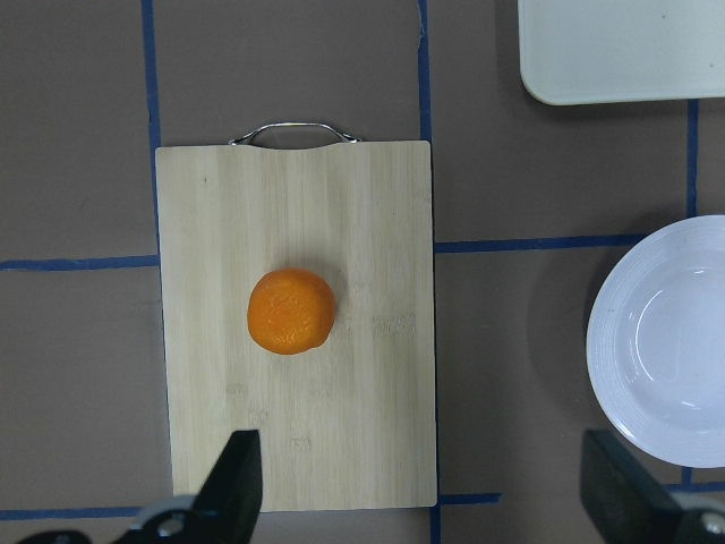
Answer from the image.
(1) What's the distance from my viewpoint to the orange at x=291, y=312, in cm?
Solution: It's about 41.2cm away.
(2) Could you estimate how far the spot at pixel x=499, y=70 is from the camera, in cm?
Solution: That's 46.1cm.
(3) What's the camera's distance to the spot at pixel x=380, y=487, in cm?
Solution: Maybe 48.4cm.
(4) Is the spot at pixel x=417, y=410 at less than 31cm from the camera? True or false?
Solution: false
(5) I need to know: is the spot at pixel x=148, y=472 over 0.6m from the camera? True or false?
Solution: false
